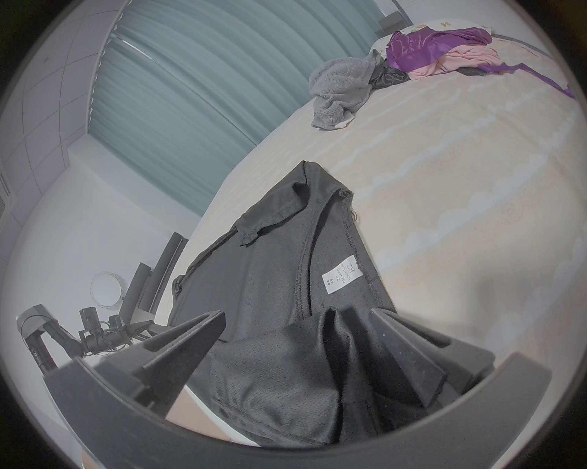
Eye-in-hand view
Q: Give the depth of the surface at x=237, y=248 relative to the camera. Tell me briefly.
A: About 28.9 cm from the camera.
Q: Say which is nearer to the lens: the surface at x=432, y=295 or the surface at x=276, y=299. Tell me briefly.
A: I'd say the surface at x=432, y=295.
Q: From where this photo was taken, how far away is the surface at x=251, y=270? Tell me briefly.
A: Estimated at 21.4 cm.
Q: I'm trying to tell which is farther from the camera, the surface at x=185, y=234 or the surface at x=412, y=178. Tell me briefly.
A: That's the surface at x=185, y=234.
Q: What is the direct line distance between the surface at x=237, y=248 and the surface at x=185, y=234? Tell me briefly.
A: Around 242.9 cm, point to point.
Q: How far away does the surface at x=385, y=197 sit from the point where this was shot? Tell me briefly.
A: Approximately 13.2 cm.
Q: Not the pixel distance, the real one: how far is the surface at x=251, y=270 from the surface at x=276, y=299? Tell me briefly.
A: Around 7.5 cm.
